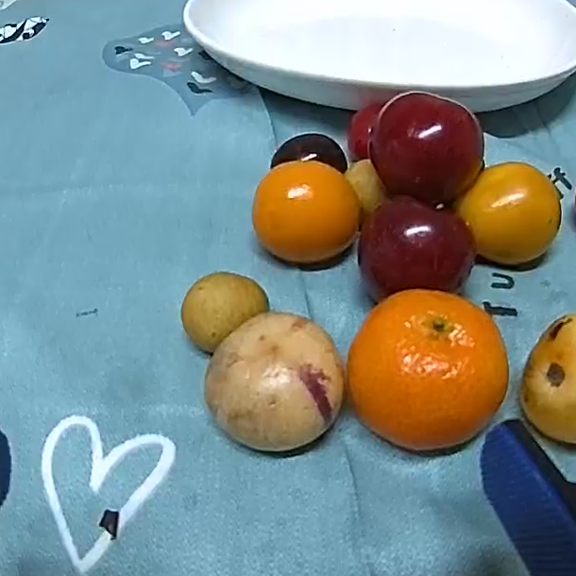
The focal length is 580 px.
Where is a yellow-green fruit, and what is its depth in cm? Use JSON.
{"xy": [220, 300], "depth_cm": 18.1}
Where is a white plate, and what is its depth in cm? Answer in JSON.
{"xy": [335, 27], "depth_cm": 36.6}
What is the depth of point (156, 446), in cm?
16.5
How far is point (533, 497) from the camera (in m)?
0.085
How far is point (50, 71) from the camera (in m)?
0.358
